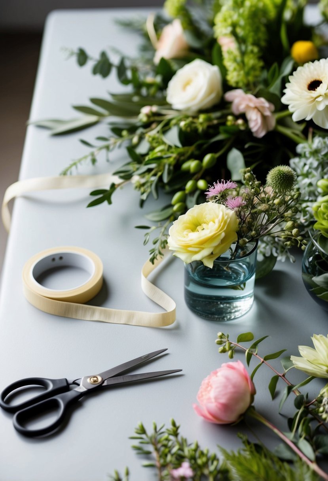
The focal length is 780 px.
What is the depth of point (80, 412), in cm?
76.1
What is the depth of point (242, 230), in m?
0.791
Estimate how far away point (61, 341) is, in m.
0.831
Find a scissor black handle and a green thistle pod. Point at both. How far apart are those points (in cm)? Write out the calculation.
Scissor black handle: pixel (42, 408), depth ≈ 76.2 cm
Green thistle pod: pixel (281, 178), depth ≈ 79.3 cm
Offset in the image plane ≈ 33.0 cm
Depth offset = 79.3 − 76.2 = 3.1 cm
Distance = √(offset in the image plane² + depth offset²) = √(33.0² + 3.1²) = 33.1 cm
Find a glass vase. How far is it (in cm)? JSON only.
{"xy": [222, 285], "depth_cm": 83.1}
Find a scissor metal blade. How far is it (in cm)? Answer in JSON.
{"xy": [138, 376], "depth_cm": 78.6}
